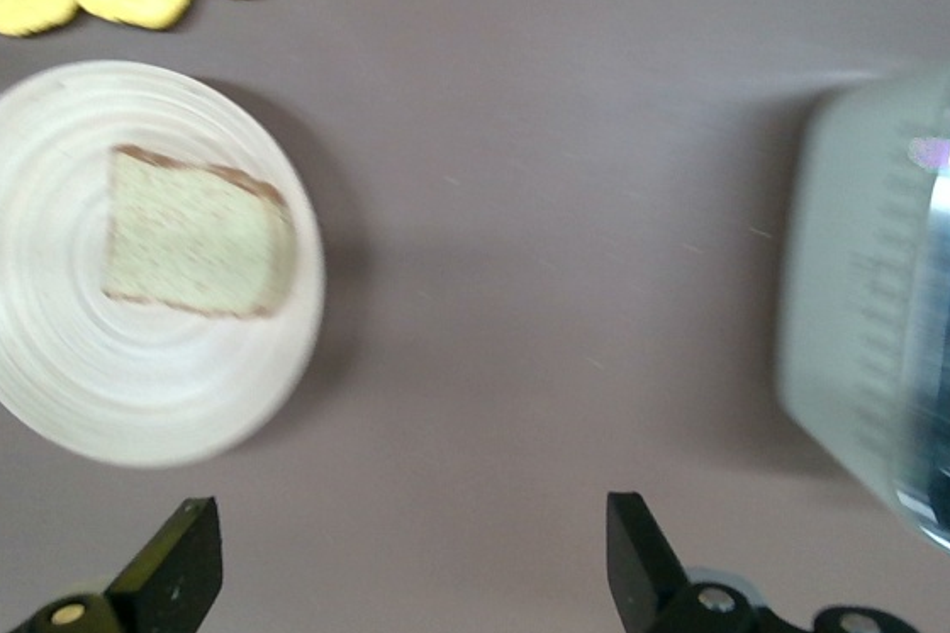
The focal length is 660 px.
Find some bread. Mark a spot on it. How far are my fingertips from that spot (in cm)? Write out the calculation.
Where the fingertips would meet: pixel (413, 506), depth: about 16.4 cm
Bread: pixel (202, 235), depth: about 47.5 cm
Ahead = object depth - fingertip depth = 47.5 - 16.4 = 31.1 cm
Right of the fingertips: about -17.4 cm
Down from the fingertips: about -8.3 cm
Straight-line distance = sqrt(ahead^2 + right^2 + down^2) = sqrt(31.1^2 + (-17.4)^2 + (-8.3)^2) = 36.6 cm
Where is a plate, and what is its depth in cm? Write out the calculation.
Position in the image: (131, 384)
Edge pixels: (128, 63), (128, 464)
Size in the image = 464 - 63 = 401 px
True size: about 30.6 cm
Depth = focal length * true size / size in the image = 660 * 30.6 / 401 = 50.4 cm
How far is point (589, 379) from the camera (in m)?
0.49
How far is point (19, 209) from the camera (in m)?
0.50
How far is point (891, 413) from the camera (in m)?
0.31
